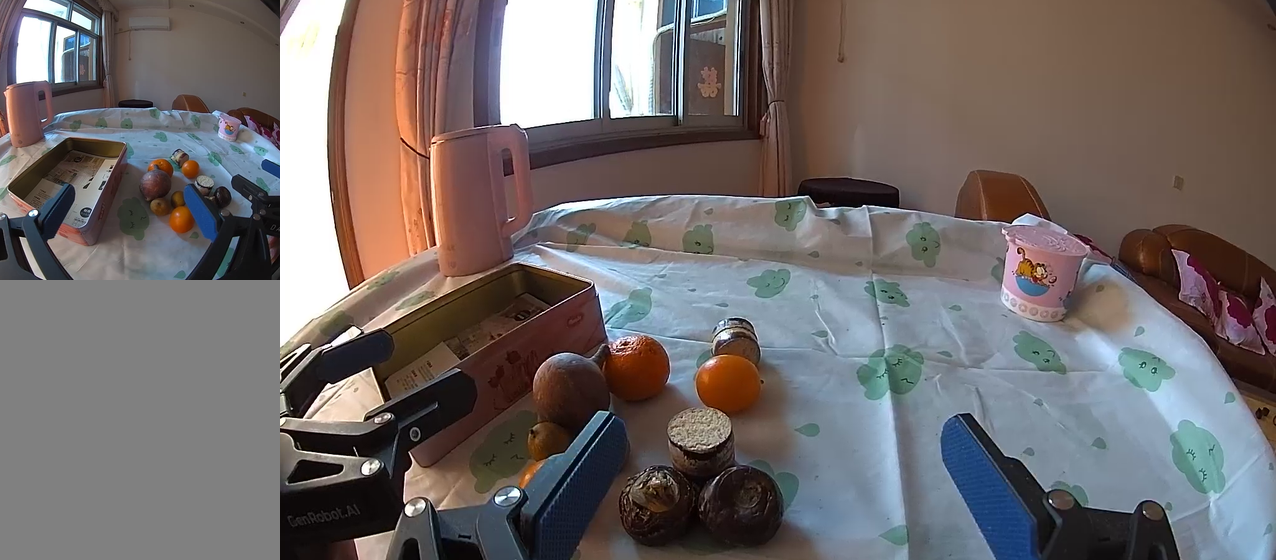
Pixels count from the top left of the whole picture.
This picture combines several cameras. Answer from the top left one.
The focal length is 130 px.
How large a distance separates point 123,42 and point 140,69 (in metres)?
0.721

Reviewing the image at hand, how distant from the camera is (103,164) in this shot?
0.267 metres

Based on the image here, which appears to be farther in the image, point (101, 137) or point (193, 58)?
point (193, 58)

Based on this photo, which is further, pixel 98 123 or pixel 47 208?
pixel 98 123

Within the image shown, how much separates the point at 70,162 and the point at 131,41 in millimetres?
2748

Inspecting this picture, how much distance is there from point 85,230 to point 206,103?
9.088 ft

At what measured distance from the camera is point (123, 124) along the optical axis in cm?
46.9

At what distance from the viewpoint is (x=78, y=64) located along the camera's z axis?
4.974ft

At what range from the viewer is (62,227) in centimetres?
9.5

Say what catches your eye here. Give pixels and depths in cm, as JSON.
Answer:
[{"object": "tall plastic kettle", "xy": [24, 114], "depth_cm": 29.5}, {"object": "big pointed fruit", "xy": [155, 185], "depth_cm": 17.1}, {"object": "rectangular metal tin", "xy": [109, 193], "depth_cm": 16.5}]

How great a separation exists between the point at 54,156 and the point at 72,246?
7.44 inches

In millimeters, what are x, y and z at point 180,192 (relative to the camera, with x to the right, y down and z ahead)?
(63, 78, 182)

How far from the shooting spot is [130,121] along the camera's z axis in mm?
474

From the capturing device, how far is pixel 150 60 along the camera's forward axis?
88.03 inches

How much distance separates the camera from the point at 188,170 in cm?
23.5

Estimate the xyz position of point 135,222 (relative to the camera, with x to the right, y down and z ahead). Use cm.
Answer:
(-0.4, 10.9, 15.0)

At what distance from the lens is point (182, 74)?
2.227 metres

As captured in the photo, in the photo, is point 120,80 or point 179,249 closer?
point 179,249
